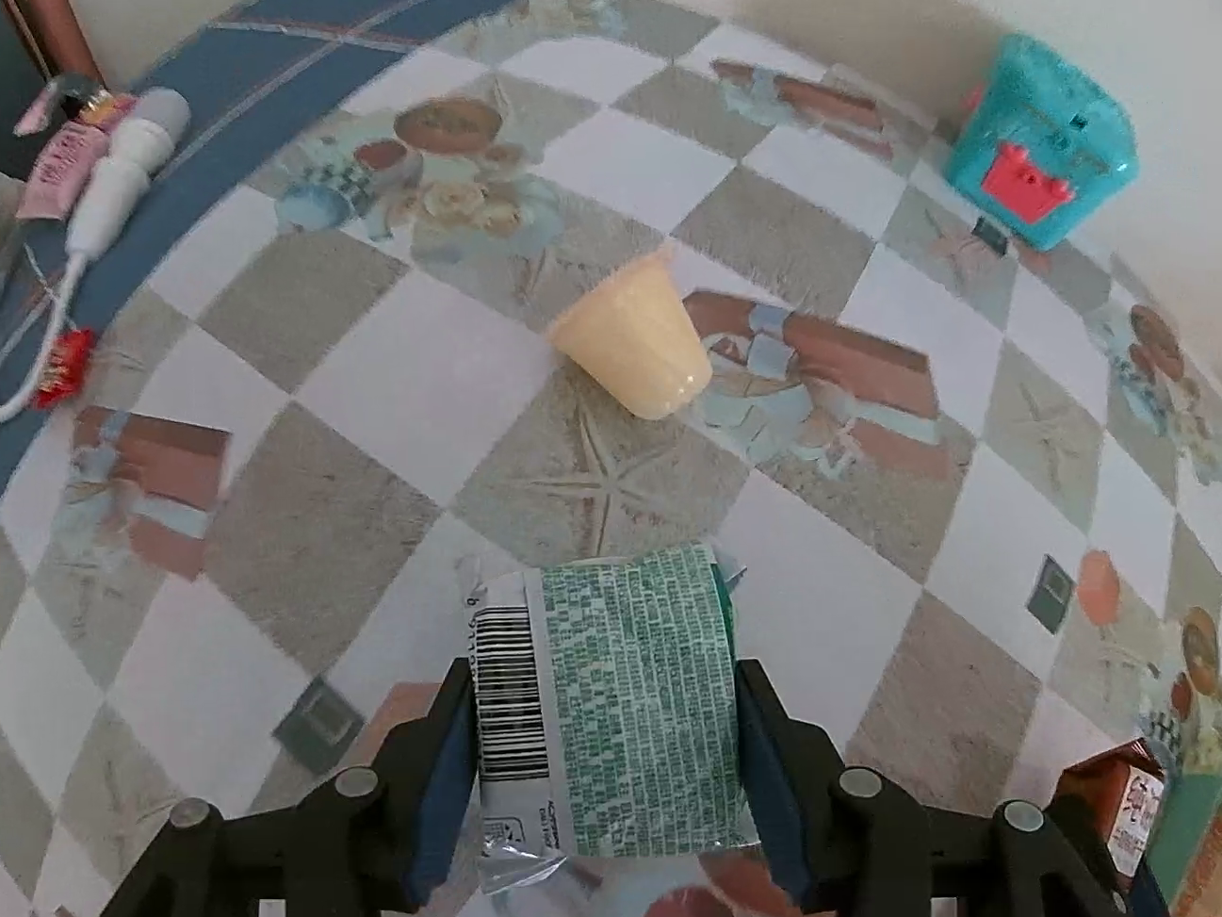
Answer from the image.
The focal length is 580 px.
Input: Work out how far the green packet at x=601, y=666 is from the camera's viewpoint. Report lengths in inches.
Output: 4.1 in
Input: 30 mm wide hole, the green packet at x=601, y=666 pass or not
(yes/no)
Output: no
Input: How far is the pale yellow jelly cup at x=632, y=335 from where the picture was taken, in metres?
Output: 0.141 m
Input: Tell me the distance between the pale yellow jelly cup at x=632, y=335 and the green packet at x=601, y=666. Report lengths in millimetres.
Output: 83 mm
